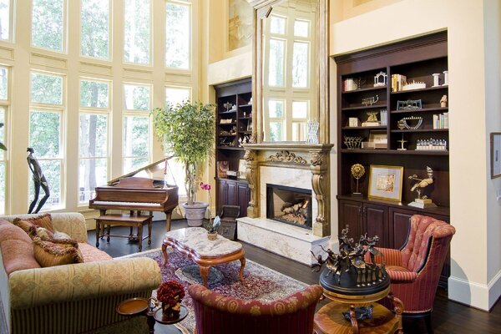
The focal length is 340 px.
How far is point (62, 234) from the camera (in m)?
3.831
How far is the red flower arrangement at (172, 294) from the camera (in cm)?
229.9
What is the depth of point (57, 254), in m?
2.650
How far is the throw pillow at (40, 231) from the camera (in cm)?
333.9
